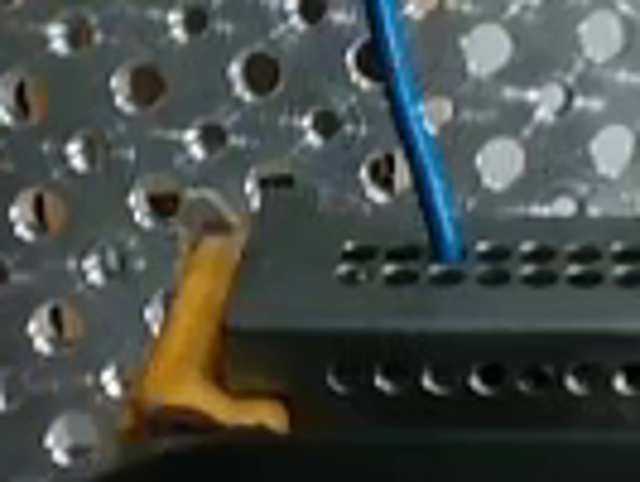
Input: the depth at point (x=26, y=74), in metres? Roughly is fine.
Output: 0.26
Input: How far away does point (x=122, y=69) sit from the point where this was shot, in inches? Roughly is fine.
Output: 10
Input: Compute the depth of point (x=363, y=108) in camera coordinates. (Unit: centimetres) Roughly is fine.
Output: 25
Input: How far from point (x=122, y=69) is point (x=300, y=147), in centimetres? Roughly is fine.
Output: 3
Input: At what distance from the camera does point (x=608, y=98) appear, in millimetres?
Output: 248
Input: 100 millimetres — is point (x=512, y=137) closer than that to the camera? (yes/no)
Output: no
